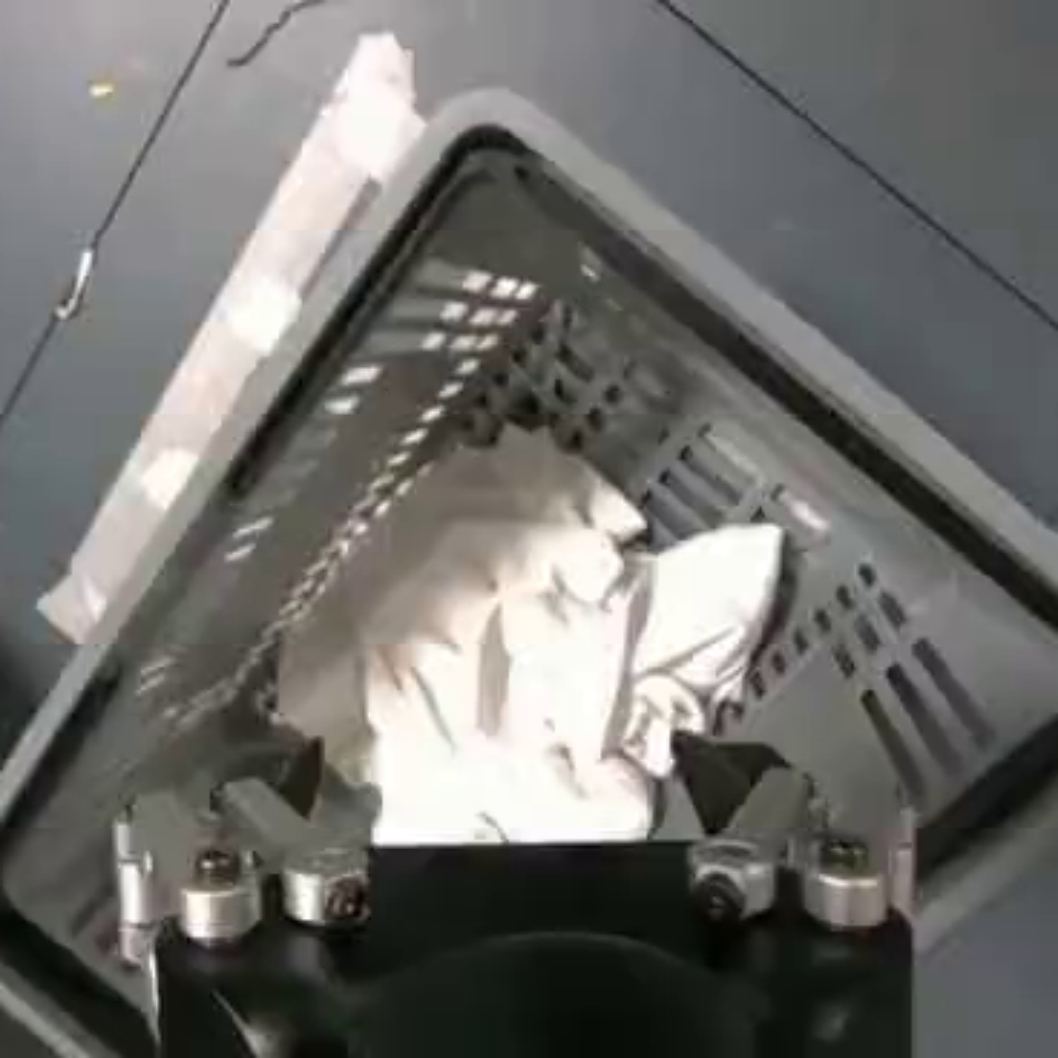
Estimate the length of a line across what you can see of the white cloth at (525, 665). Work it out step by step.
Physical size: about 21.7 cm
Edge pixels: (327, 589), (698, 731)
Size in pixels = sqrt((698 - 327)^2 + (731 - 589)^2) = 397 px
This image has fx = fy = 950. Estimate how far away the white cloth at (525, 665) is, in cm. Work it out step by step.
Distance from the camera = focal length * physical size / size in pixels = 950 * 21.7 / 397 = 51.9 cm
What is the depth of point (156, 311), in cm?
60.6
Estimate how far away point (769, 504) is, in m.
0.525
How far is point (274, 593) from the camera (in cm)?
50.3
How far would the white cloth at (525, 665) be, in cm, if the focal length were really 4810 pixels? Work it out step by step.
Distance from the camera = focal length * physical size / size in pixels = 4810 * 21.7 / 397 = 262.9 cm
